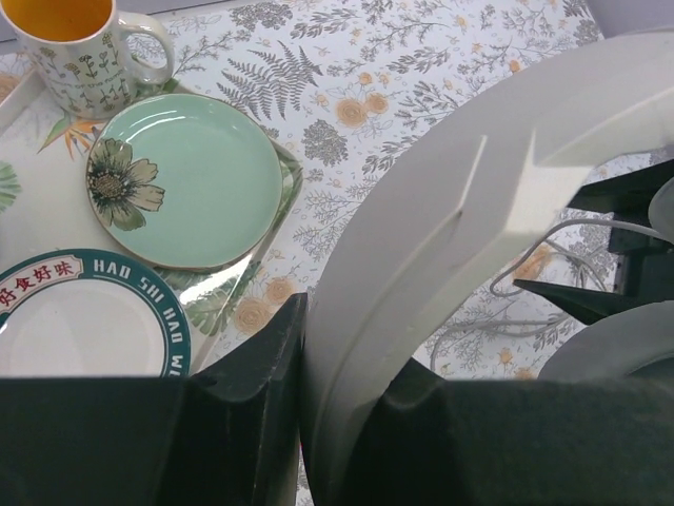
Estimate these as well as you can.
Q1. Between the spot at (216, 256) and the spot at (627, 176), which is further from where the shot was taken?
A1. spot at (216, 256)

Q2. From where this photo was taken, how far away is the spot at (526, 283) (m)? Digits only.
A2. 0.371

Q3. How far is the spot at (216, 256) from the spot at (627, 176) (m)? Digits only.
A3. 0.378

